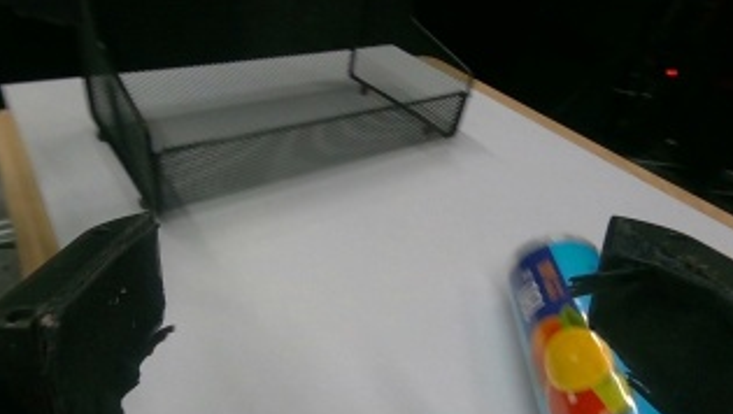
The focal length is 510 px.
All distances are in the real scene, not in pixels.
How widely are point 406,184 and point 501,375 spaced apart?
195 millimetres

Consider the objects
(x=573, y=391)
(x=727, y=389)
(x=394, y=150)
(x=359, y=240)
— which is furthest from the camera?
(x=394, y=150)

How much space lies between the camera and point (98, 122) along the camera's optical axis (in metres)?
0.424

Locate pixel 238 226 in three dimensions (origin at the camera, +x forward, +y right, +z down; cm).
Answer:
(36.1, -9.3, 1.4)

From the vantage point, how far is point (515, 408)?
0.277 metres

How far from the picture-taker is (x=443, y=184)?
0.454 m

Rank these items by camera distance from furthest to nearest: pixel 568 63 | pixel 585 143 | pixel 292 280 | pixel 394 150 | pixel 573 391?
pixel 568 63 → pixel 585 143 → pixel 394 150 → pixel 292 280 → pixel 573 391

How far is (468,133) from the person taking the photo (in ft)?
1.796

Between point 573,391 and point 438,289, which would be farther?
point 438,289

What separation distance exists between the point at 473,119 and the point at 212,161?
325 millimetres

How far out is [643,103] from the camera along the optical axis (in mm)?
1833

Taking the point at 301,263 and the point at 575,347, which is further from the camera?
the point at 301,263

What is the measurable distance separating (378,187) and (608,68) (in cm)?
151.0

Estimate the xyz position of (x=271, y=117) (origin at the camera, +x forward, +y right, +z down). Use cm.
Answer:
(51.1, -9.8, -9.1)

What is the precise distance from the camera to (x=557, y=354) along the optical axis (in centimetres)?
25.3

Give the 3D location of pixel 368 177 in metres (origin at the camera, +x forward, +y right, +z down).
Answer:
(0.444, 0.001, -0.025)

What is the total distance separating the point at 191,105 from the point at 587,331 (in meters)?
0.418

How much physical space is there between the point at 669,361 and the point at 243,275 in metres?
0.276

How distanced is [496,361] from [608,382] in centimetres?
8.1

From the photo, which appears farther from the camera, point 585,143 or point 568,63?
point 568,63

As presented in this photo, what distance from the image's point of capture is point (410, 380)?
27.9 centimetres

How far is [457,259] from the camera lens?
1.224ft

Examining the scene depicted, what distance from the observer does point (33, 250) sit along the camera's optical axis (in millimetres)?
309
